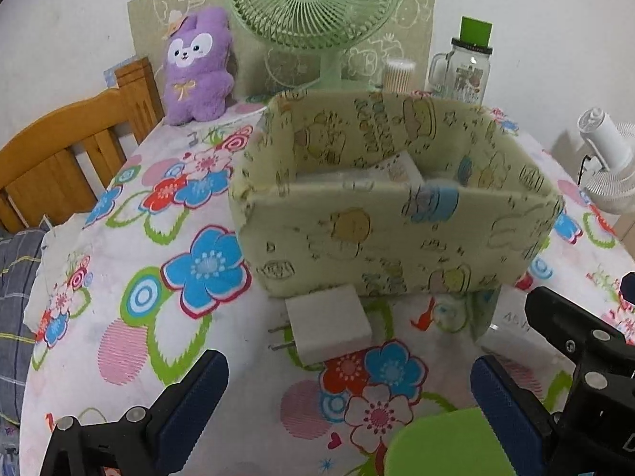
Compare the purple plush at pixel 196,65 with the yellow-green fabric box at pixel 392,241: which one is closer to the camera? the yellow-green fabric box
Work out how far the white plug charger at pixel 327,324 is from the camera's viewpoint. about 17.0 cm
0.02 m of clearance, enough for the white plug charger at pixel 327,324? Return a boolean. false
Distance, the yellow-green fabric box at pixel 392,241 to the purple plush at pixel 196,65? about 45.7 cm
